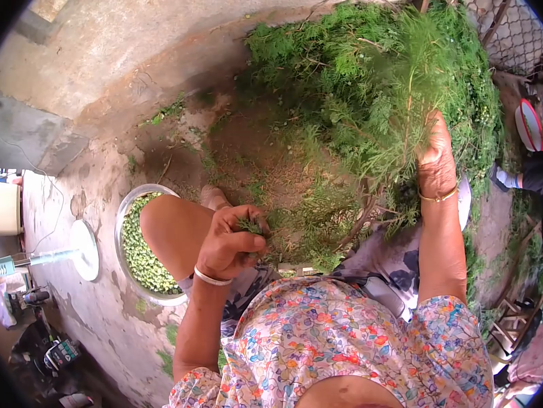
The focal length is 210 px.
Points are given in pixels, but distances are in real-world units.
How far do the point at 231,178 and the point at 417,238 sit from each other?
2.109 feet

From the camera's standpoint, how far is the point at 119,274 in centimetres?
84.9

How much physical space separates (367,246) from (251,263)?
0.257m

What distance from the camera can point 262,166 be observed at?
2.442ft

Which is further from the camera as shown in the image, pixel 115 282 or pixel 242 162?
pixel 115 282

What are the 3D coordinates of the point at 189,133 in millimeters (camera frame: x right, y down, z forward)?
(-345, -293, 798)

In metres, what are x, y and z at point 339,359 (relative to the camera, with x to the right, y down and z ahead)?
(0.077, 0.179, 0.183)

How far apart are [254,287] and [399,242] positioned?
283 mm

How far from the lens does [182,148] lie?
80.9 cm

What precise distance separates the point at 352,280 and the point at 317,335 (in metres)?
0.145

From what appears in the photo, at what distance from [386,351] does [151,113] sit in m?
1.137

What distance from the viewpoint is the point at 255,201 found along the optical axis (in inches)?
29.56

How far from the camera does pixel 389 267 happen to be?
31.9 cm

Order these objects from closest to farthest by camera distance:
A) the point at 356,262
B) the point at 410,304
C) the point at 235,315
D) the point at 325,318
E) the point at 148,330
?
the point at 325,318
the point at 410,304
the point at 235,315
the point at 356,262
the point at 148,330

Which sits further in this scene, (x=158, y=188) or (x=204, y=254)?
(x=158, y=188)

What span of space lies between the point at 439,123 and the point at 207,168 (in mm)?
763

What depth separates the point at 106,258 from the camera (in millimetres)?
873

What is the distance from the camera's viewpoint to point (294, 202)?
72.9cm

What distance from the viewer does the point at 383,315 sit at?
0.235 meters

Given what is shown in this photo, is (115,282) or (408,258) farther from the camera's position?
(115,282)

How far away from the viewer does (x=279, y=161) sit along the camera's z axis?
28.88 inches

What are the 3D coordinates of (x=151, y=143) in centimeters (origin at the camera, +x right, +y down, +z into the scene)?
(-56.2, -27.8, 82.6)

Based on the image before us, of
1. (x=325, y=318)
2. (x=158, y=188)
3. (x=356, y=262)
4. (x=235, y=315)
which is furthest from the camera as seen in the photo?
(x=158, y=188)
